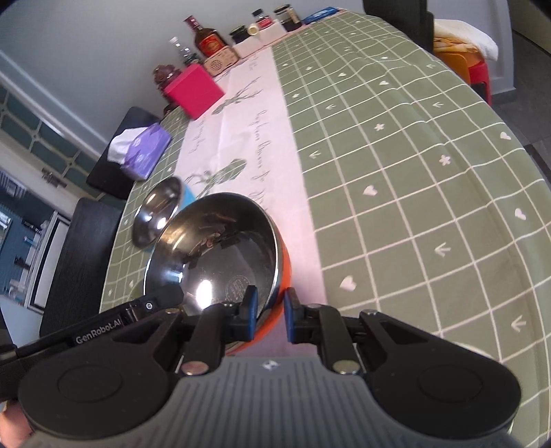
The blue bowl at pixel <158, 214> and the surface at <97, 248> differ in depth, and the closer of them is the blue bowl at pixel <158, 214>.
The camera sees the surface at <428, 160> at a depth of 24.9 cm.
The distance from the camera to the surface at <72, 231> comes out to 54.5 cm.
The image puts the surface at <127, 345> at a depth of 6.0 cm.
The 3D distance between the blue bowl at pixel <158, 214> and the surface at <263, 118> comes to 26.4 cm.
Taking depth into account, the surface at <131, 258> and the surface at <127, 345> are 50.3 cm apart.
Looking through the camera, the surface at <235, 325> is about 9.1 cm away.
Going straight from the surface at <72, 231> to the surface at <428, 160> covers 77.9 cm.
